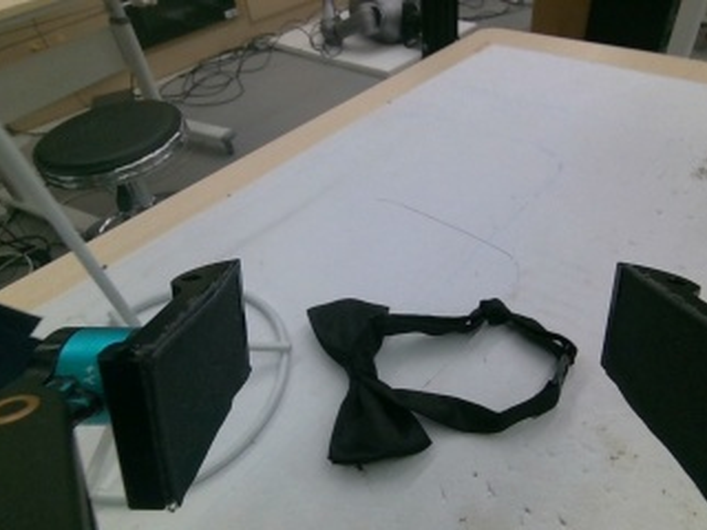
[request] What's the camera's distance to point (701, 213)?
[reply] 315 millimeters
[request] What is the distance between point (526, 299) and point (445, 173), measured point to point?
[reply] 147 millimeters
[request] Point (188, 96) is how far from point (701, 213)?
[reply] 2354 millimeters
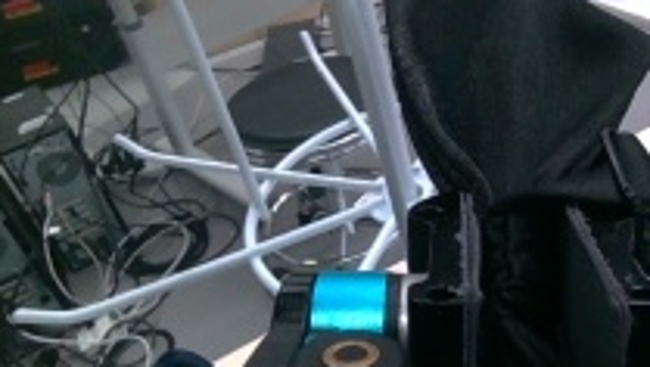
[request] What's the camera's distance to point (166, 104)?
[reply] 1868 millimeters
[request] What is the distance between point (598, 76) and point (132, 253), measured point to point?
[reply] 1669 millimeters
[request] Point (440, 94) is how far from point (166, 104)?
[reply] 1834 millimeters
